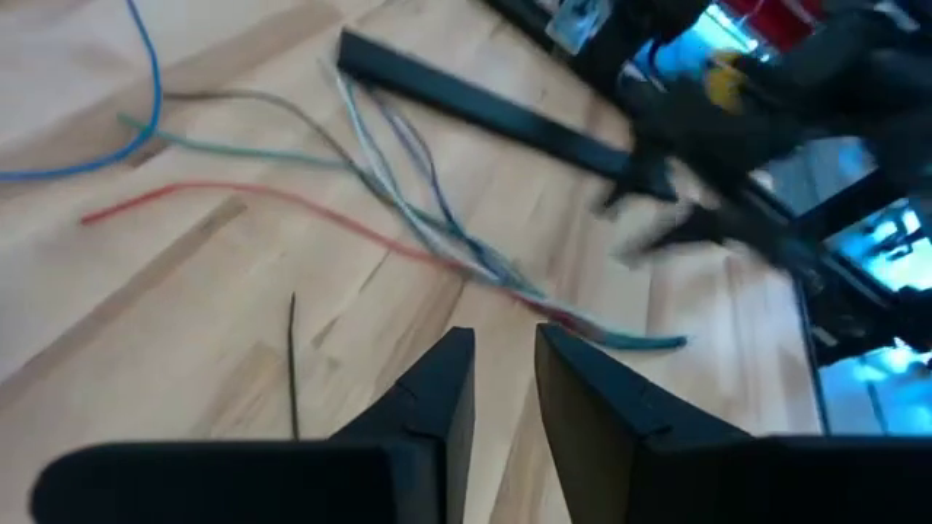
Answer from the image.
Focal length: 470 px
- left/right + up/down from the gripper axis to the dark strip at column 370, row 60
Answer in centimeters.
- Aligning the claw with the dark strip at column 370, row 60 in the tool frame takes 9.4 centimeters to the left and 8.3 centimeters up.
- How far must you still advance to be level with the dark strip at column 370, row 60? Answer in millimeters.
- About 329 millimeters, forward only.
